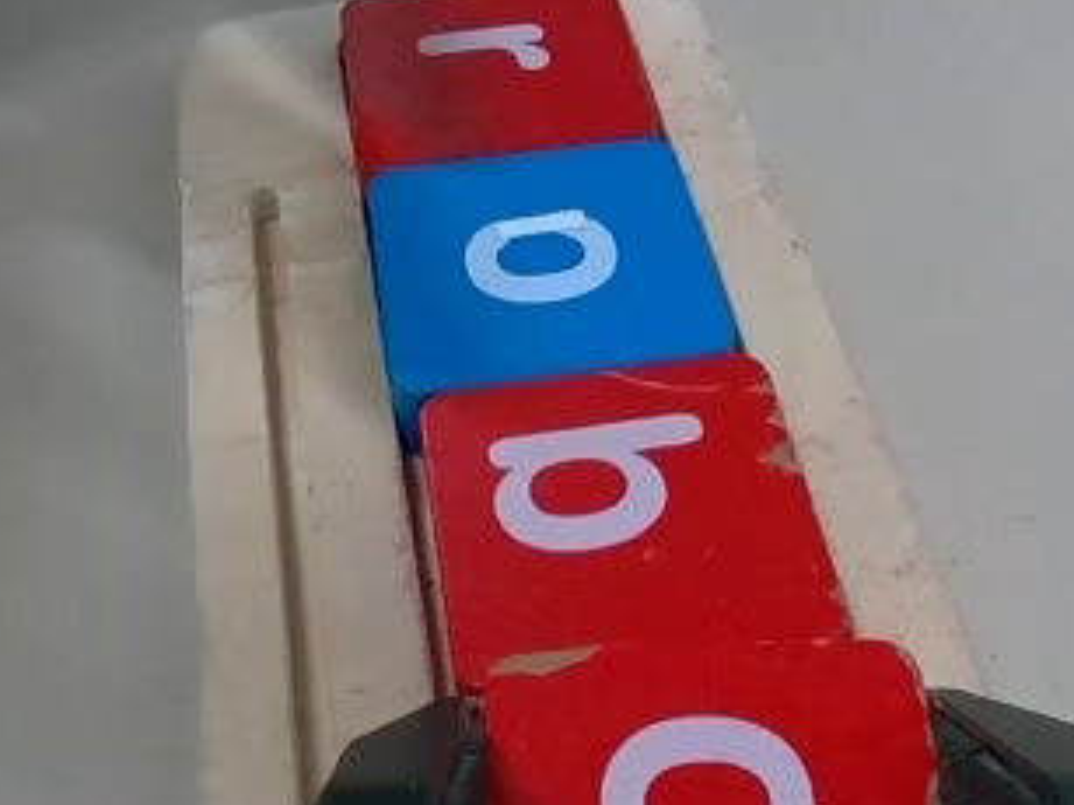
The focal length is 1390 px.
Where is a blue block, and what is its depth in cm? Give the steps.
Position in the image: (554, 264)
Opposite edges: (381, 314), (697, 220)
Size in the image = √((697 - 381)² + (314 - 220)²) = 330 px
Real size ≈ 3.2 cm
Depth = focal length · real size / size in the image = 1390 · 3.2 / 330 = 13.5 cm
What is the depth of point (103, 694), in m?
0.114
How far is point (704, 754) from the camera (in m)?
0.096
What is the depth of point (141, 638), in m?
0.117
